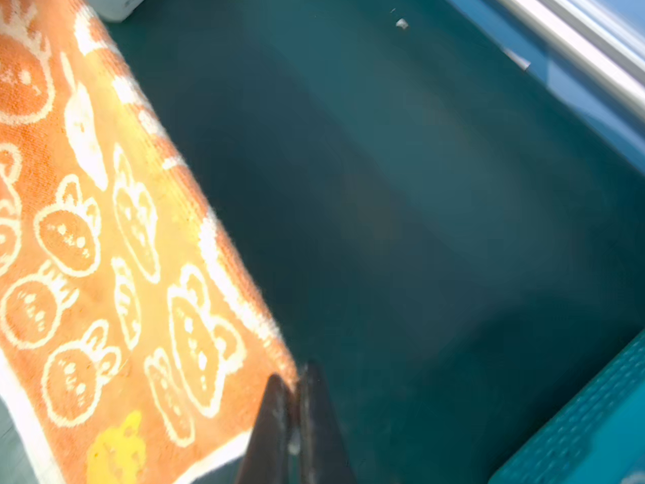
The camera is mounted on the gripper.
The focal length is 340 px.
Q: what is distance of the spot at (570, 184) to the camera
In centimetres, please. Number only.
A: 34.0
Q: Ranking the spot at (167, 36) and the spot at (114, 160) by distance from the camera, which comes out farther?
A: spot at (167, 36)
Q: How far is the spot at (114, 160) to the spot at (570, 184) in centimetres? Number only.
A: 37.4
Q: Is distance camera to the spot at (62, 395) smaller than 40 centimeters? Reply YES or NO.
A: YES
